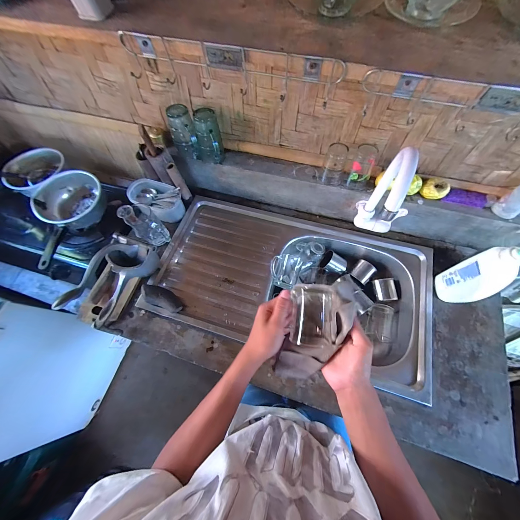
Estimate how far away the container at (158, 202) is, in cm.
72.0
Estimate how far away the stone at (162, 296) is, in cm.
59.2
